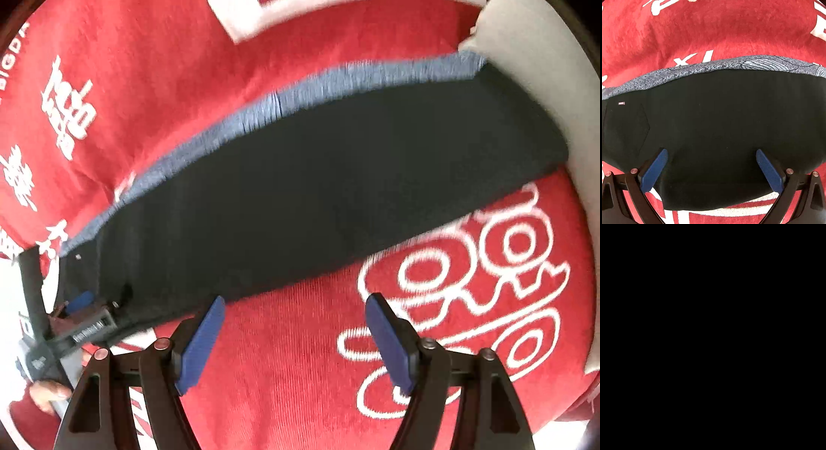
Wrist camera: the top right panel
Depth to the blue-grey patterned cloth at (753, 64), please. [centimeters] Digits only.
15.3
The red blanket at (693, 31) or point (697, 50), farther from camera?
point (697, 50)
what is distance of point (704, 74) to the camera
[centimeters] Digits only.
16.7
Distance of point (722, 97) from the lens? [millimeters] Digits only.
148
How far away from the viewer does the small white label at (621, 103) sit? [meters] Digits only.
0.181
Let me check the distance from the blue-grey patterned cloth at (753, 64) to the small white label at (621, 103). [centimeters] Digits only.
29.0
